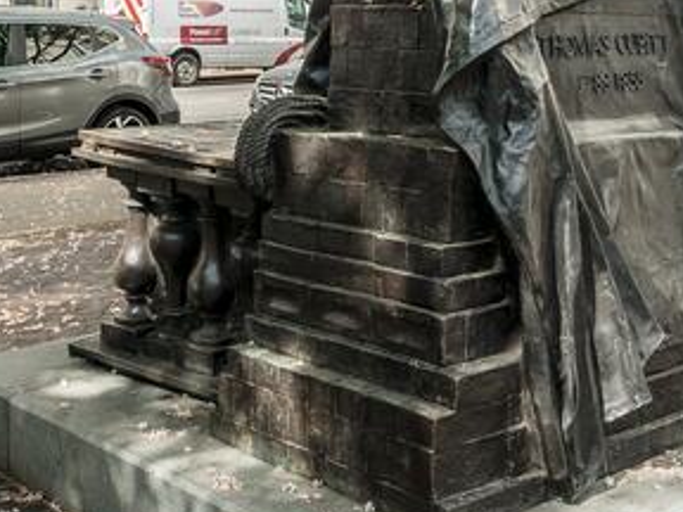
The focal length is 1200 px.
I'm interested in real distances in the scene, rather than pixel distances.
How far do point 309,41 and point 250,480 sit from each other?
5.98ft

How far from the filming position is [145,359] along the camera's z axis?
517cm

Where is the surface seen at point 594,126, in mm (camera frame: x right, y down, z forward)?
(931, -473, 4349)

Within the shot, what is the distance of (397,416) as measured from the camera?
12.1 feet

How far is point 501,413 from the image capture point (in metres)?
3.75

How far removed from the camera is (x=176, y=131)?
18.9ft

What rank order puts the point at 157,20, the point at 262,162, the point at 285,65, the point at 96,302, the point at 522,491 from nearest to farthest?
the point at 522,491 < the point at 262,162 < the point at 96,302 < the point at 285,65 < the point at 157,20

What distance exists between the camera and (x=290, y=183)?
4437mm

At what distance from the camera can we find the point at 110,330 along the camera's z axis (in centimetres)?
534

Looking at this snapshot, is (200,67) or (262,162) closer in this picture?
(262,162)

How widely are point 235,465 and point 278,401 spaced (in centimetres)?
25

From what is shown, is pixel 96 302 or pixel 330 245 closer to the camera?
pixel 330 245

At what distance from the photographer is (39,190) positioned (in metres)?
12.6

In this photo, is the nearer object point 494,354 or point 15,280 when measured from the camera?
point 494,354

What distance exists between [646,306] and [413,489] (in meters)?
1.16

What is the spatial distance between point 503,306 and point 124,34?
443 inches

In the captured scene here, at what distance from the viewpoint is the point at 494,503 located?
3.63 metres

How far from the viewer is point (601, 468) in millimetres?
3834

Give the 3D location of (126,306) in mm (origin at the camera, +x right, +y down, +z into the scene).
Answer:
(-933, 213, 5435)

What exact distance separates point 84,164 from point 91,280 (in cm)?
651

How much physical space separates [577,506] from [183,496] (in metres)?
1.23

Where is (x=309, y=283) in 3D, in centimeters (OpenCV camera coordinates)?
(-11, 9, 424)

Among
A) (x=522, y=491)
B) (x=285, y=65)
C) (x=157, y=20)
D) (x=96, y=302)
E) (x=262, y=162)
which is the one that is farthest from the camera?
(x=157, y=20)
